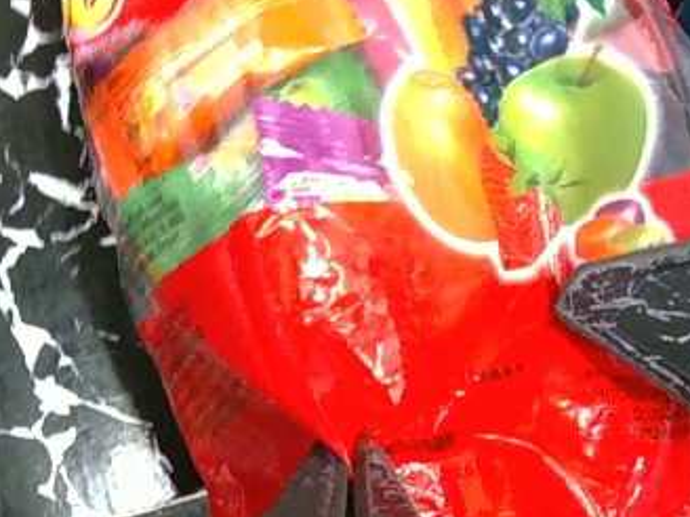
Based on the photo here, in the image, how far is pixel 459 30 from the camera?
172mm

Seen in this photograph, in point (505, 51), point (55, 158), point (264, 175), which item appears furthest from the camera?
point (55, 158)

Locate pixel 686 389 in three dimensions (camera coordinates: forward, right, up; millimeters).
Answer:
(152, 65, -25)

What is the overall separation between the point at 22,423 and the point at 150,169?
0.217ft

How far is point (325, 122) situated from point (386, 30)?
0.024 meters

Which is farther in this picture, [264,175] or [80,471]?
[80,471]

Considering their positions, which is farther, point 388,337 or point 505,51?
point 505,51

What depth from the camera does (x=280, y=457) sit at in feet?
0.459

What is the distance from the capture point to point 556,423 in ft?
0.531

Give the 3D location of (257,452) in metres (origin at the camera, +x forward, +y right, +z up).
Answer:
(0.143, -0.015, -0.035)

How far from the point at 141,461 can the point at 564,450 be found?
0.306ft

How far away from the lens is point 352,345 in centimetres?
14.0

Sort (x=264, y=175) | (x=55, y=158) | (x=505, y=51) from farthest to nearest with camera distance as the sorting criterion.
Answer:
(x=55, y=158), (x=505, y=51), (x=264, y=175)

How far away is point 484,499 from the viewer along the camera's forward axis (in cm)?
15.4

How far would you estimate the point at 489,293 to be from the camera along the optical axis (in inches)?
6.23

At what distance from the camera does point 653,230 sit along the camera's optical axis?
16.5cm

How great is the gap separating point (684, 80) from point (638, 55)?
11mm

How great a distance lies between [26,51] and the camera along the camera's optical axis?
20.4 cm

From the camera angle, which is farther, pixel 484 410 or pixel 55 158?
pixel 55 158

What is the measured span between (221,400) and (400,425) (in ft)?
0.107

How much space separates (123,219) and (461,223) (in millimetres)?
65

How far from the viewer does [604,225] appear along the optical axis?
0.169 meters

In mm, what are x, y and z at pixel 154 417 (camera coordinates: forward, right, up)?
(187, -44, -37)
